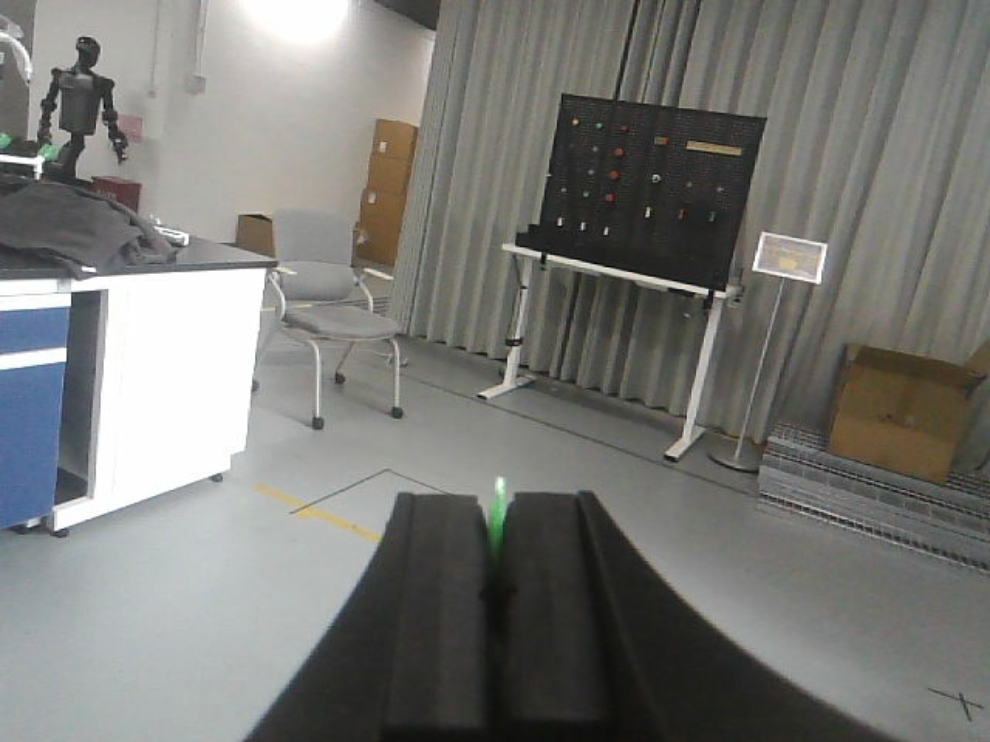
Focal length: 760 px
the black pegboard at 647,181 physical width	0.923 metres.
